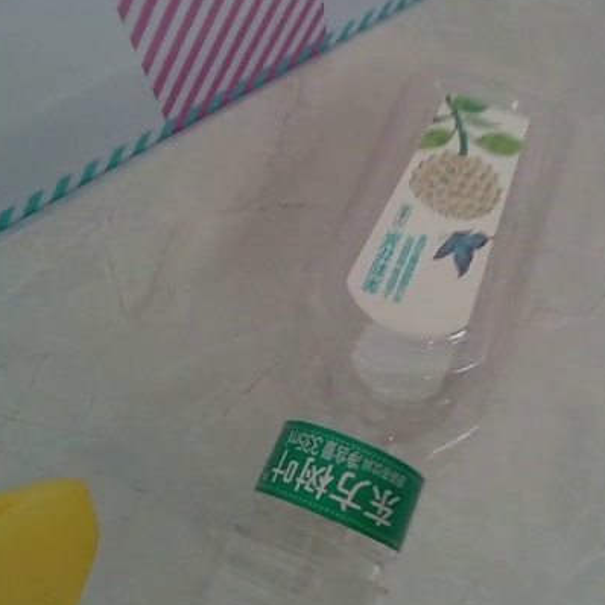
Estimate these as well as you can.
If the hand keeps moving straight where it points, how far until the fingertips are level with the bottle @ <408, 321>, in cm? 5.6 centimeters more.
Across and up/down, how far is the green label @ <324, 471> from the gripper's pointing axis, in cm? Shift 1.5 centimeters left and 2.6 centimeters down.
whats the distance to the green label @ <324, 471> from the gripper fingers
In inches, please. Looks like 1.9 inches.
